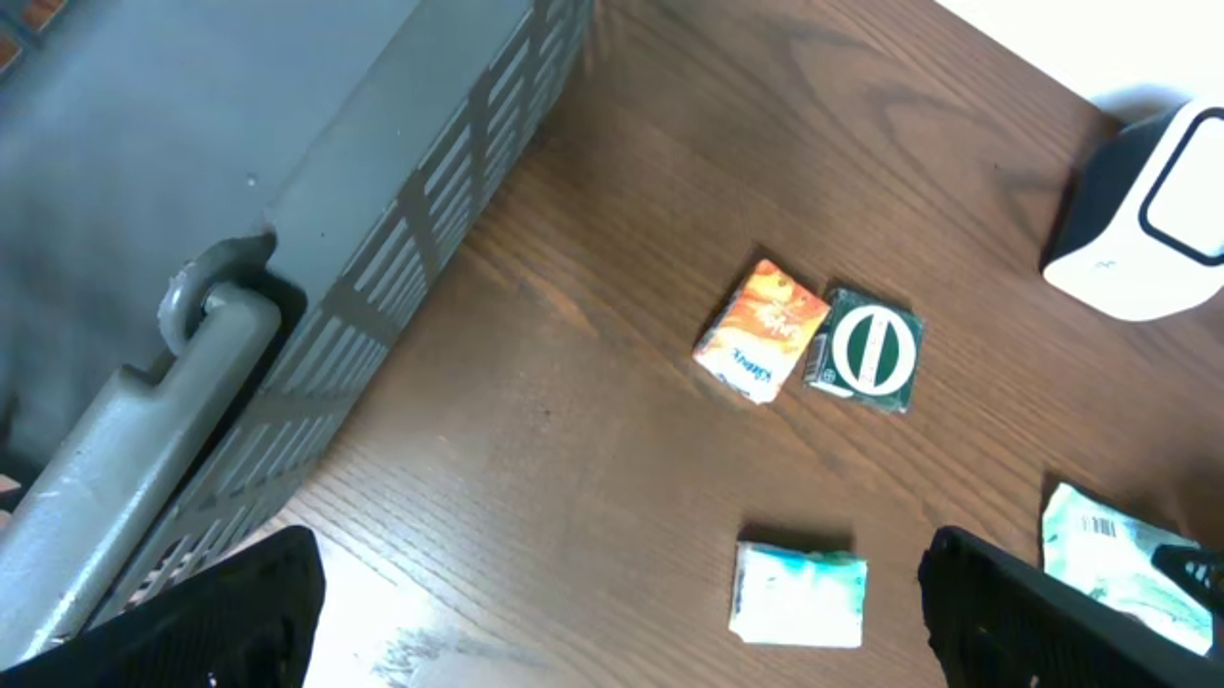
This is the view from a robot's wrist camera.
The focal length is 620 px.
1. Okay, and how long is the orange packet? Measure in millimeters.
~75 mm.
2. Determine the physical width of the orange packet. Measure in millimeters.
~53 mm.
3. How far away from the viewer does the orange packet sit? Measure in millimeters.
~369 mm.
